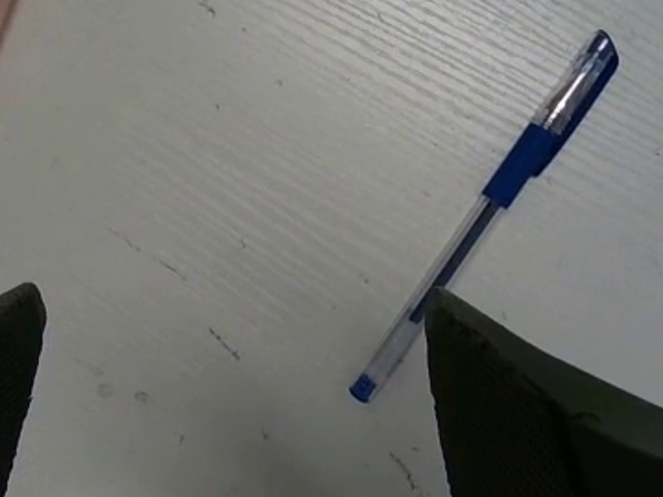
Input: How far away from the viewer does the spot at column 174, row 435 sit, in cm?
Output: The depth is 28 centimetres.
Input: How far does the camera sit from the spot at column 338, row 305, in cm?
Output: Looks like 27 centimetres.
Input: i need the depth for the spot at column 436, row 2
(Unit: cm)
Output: Estimated at 25 centimetres.
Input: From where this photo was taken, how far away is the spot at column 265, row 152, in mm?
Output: Close to 265 millimetres.
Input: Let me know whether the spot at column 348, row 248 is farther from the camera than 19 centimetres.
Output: Yes.
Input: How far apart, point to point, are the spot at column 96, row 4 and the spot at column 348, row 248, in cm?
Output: Close to 13 centimetres.
